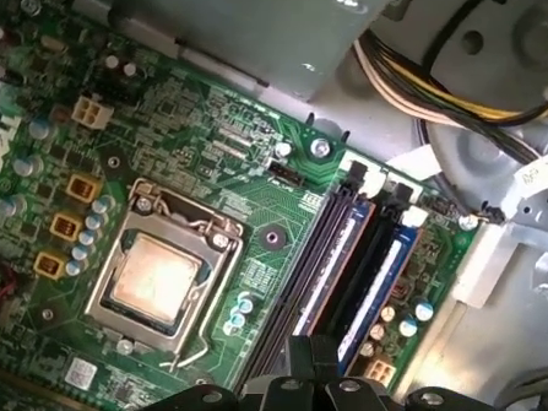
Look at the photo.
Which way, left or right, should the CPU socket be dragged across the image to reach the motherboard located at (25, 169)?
left
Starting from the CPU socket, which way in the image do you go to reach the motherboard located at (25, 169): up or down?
up
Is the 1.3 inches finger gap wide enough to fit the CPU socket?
no
